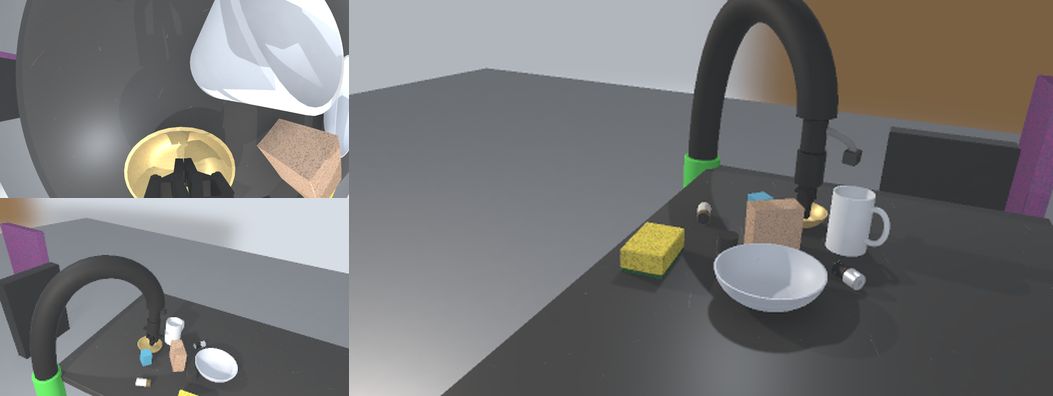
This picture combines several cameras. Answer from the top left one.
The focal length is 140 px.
Distance the end effector must still advance to draw level with the bowl located at column 171, row 147? In centimeters, please.
1.3 centimeters
how far left right up down to get on the bowl located at column 171, row 147
In centimeters, please.
1.1 centimeters to the left; 1.4 centimeters up
